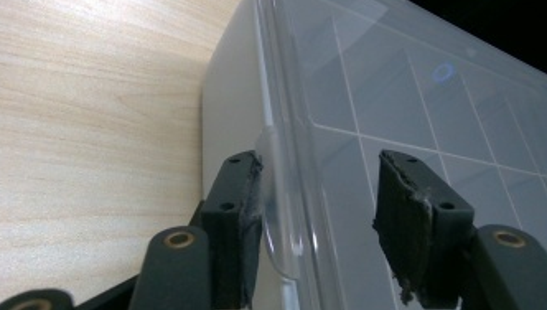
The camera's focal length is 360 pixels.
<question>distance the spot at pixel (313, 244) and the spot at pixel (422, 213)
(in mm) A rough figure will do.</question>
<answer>25 millimetres</answer>
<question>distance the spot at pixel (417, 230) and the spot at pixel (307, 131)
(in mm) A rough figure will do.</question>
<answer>38 millimetres</answer>
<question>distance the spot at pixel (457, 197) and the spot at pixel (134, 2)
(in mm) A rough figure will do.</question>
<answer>196 millimetres</answer>
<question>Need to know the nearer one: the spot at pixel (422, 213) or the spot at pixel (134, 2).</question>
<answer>the spot at pixel (422, 213)</answer>
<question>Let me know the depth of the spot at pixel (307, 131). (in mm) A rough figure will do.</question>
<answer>97 millimetres</answer>
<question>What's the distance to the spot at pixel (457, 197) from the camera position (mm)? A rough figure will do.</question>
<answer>75 millimetres</answer>
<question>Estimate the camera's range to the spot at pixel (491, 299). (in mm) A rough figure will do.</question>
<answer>58 millimetres</answer>
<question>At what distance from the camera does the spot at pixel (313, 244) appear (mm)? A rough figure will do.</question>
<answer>82 millimetres</answer>
